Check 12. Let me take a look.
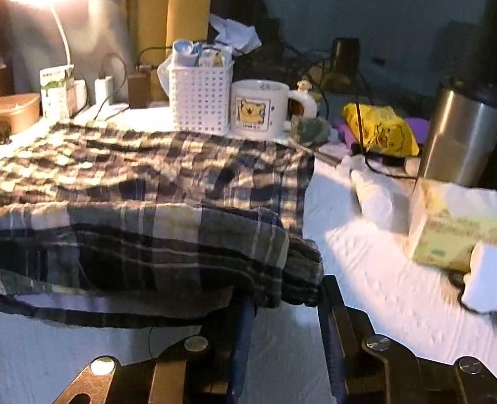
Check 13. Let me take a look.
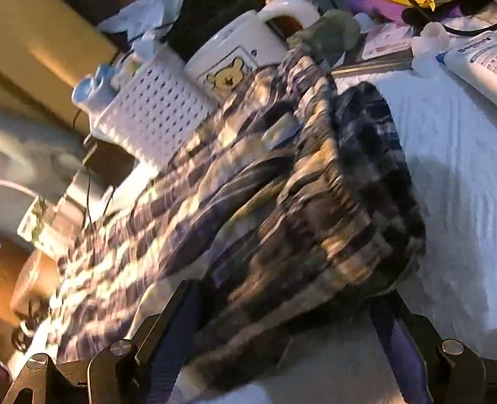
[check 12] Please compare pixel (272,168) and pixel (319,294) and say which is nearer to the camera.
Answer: pixel (319,294)
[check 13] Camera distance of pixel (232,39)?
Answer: 0.253 m
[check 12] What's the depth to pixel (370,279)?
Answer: 0.241 m
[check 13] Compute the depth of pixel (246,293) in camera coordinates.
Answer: 0.102 m
